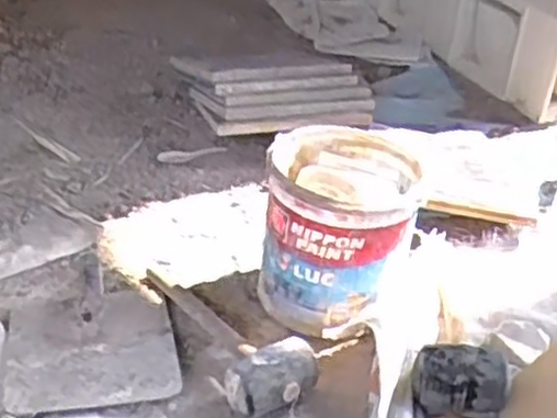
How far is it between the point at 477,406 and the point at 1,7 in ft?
4.15

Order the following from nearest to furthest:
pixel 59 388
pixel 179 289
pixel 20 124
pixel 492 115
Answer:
pixel 59 388
pixel 179 289
pixel 20 124
pixel 492 115

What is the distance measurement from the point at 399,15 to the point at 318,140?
78.8cm

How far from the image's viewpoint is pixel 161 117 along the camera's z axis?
4.421 feet

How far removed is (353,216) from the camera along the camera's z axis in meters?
0.84

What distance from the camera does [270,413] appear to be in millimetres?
835

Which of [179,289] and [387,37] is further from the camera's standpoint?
[387,37]

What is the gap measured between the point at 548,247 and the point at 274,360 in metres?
0.52

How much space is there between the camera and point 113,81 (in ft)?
4.78

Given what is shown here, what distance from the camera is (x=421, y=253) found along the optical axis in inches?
41.21

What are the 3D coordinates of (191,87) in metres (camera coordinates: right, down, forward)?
(-0.144, -0.205, 1.384)

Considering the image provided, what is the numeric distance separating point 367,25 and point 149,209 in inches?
31.01

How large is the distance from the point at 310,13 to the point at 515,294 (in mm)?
853

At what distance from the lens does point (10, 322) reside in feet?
3.07

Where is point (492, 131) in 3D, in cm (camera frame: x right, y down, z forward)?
(39.9, -14.6, 145.7)

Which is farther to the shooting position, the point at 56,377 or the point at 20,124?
the point at 20,124

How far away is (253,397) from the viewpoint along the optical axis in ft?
2.64

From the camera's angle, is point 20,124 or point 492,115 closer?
point 20,124

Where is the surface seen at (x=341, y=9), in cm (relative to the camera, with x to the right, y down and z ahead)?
(13.8, -43.9, 175.5)

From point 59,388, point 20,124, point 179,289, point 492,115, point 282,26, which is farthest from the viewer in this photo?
point 282,26

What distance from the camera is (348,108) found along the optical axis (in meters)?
1.28

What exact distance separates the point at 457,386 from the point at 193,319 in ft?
1.01

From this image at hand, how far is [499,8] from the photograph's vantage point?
1.44 m
